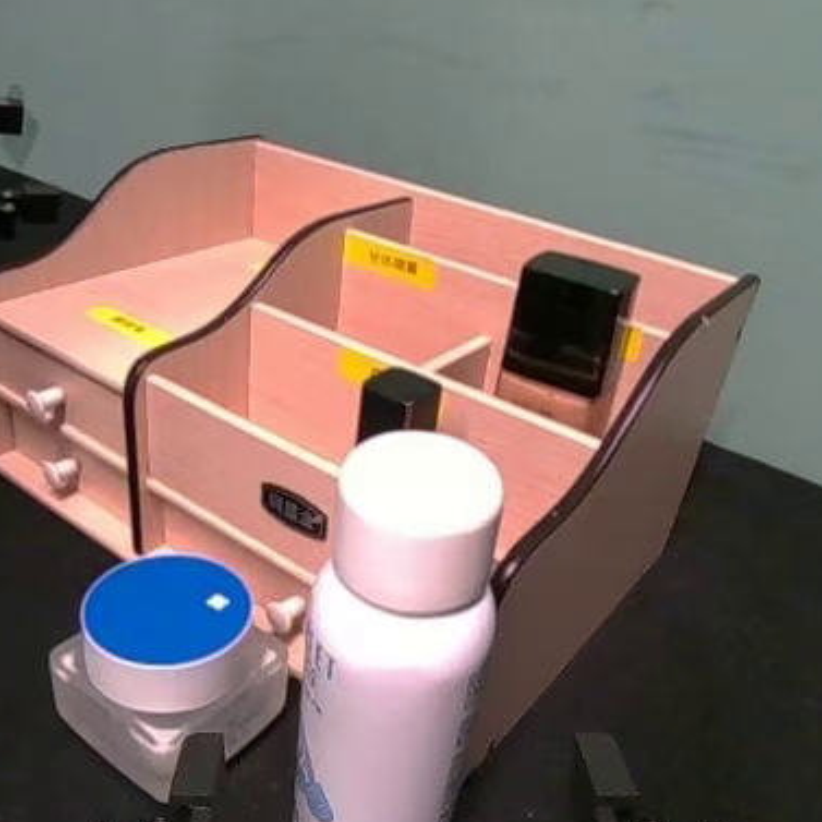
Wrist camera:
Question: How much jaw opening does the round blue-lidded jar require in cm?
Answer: 5 centimeters

